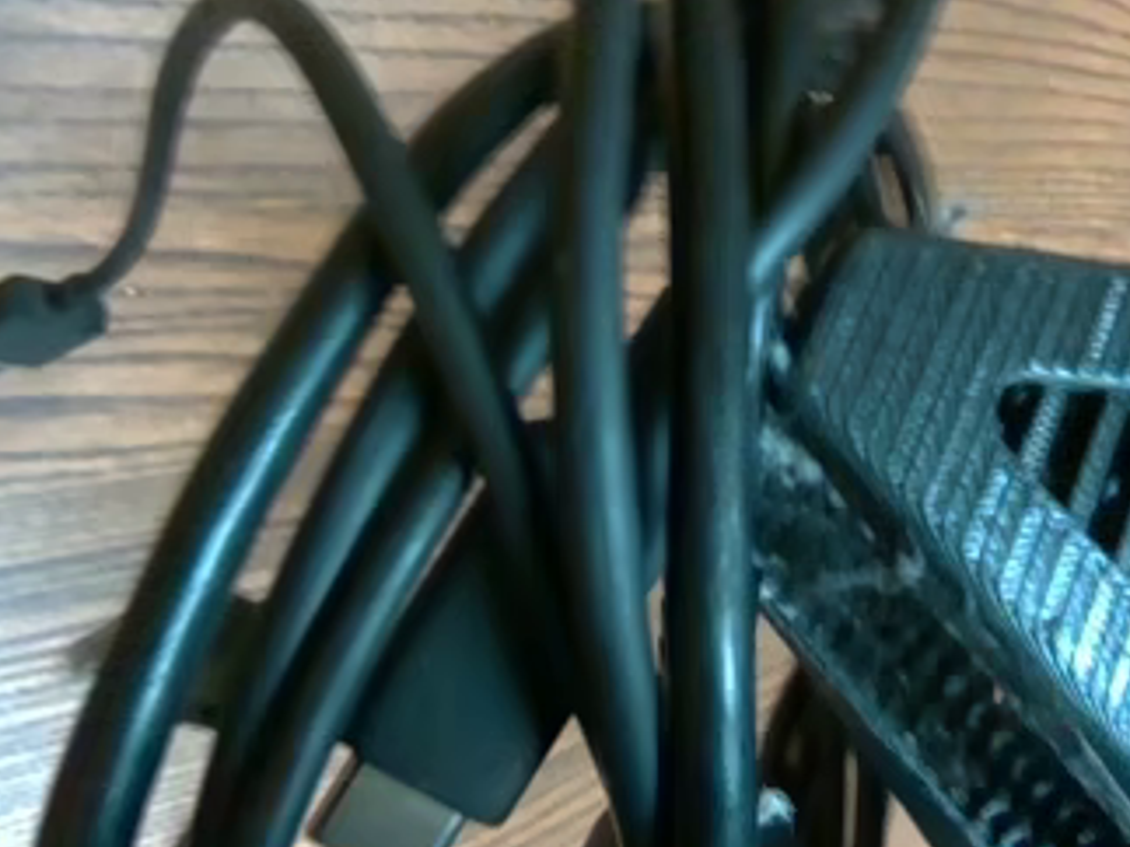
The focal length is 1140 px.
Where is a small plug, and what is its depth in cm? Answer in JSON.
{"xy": [26, 320], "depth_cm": 21.6}
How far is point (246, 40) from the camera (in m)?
0.24
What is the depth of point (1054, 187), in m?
0.50
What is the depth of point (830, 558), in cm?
10.3
